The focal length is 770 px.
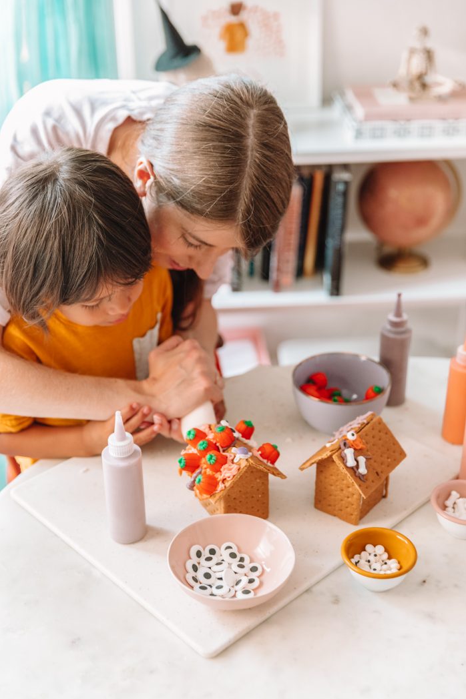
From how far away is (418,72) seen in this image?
183 centimetres

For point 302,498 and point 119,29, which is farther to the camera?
point 119,29

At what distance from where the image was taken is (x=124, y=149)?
121 cm

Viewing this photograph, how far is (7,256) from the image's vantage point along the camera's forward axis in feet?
3.25

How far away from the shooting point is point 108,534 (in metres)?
1.03

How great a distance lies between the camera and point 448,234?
2283mm

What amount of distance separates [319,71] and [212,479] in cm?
137

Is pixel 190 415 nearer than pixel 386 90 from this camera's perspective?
Yes

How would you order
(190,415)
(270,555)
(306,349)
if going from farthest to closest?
(306,349) → (190,415) → (270,555)

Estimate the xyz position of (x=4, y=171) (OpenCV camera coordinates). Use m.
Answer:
(-0.34, -0.26, 1.13)

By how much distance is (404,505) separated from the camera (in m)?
1.08

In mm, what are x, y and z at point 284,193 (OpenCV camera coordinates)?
(72, -222, 1087)

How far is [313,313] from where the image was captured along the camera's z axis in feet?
7.88

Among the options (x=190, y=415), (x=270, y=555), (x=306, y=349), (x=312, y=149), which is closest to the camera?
(x=270, y=555)

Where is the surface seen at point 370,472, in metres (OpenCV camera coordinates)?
(0.18, 0.17, 1.03)

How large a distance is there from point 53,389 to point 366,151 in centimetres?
105

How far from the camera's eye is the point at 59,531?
3.39 feet

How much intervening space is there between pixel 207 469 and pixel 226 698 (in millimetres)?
291

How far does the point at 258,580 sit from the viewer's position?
930 mm

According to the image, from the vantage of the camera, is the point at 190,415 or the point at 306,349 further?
the point at 306,349

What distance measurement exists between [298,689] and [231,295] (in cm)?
134

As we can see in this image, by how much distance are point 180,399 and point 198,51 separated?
889 millimetres

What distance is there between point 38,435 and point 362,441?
0.51m
